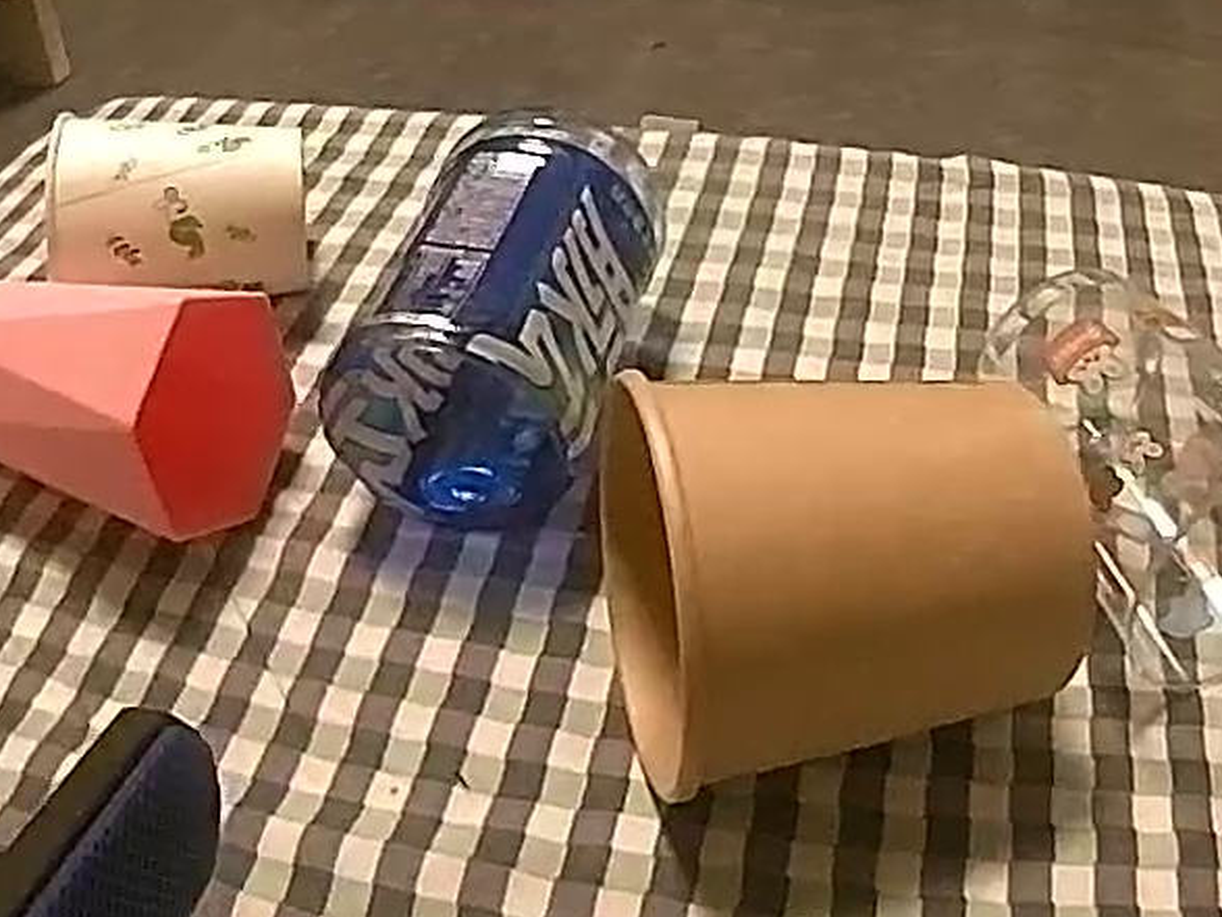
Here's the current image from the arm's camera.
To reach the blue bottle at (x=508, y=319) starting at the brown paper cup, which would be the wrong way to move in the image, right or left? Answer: Right
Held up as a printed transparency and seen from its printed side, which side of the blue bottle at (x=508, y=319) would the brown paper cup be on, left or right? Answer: Right
